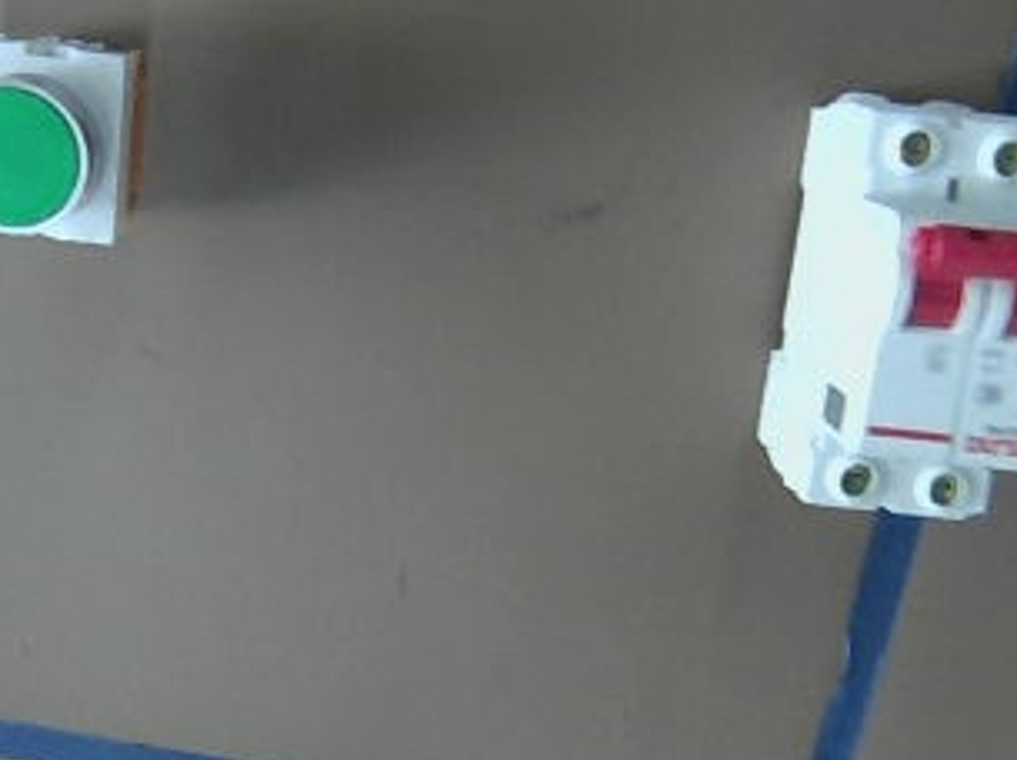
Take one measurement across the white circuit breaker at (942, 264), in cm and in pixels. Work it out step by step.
Actual size ≈ 7.8 cm
Edge pixels: (901, 515), (969, 108)
Apparent size = √((969 − 901)² + (515 − 108)²) = 413 px
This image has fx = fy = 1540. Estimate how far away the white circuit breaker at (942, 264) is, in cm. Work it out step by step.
Distance from the camera = focal length × actual size ÷ apparent size = 1540 × 7.8 ÷ 413 = 29.1 cm
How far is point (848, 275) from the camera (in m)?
0.294
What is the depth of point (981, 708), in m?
0.363
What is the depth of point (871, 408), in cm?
28.0
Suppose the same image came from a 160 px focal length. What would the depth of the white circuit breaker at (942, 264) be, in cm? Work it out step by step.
Distance from the camera = focal length × actual size ÷ apparent size = 160 × 7.8 ÷ 413 = 3.0 cm
